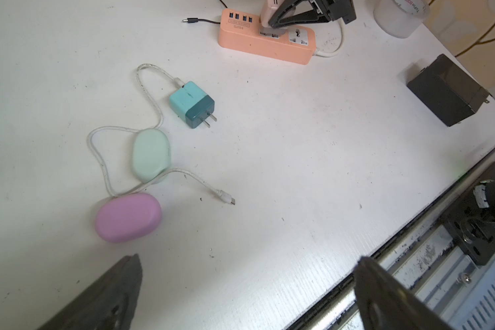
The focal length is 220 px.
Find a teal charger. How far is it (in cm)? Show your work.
Position in the image: (192, 103)
Endpoints: (182, 119), (207, 94)
Apparent size = √((207 − 182)² + (119 − 94)²) = 35 px
Physical size ≈ 4.4 cm
Distance from the camera = focal length × physical size / apparent size = 220 × 4.4 / 35 = 27.7 cm
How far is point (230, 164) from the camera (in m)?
0.284
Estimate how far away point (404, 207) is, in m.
0.310
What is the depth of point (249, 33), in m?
0.340
